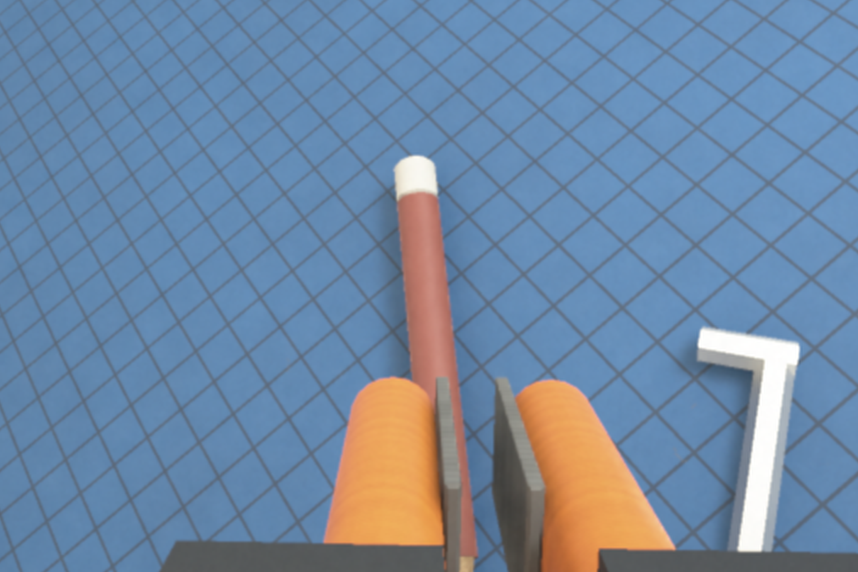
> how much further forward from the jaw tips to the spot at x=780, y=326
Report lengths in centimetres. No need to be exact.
About 4 cm.
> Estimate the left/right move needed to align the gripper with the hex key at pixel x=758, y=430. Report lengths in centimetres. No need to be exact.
6 cm right.
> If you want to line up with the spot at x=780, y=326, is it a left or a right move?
Right.
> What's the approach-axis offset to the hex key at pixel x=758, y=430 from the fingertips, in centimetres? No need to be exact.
About 2 cm.
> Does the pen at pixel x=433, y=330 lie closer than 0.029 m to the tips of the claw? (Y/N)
N.
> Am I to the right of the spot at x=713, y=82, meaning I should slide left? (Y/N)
N.
